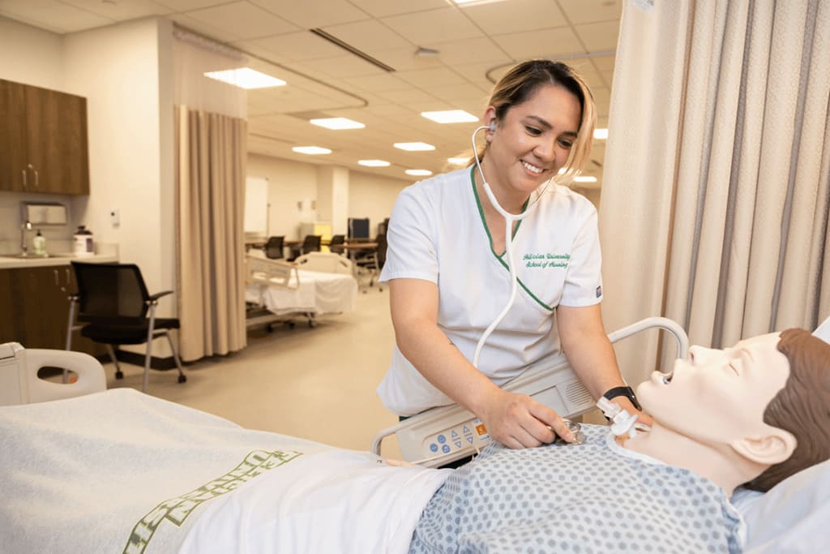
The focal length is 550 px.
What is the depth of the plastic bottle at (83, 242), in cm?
387.9
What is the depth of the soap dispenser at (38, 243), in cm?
379.9
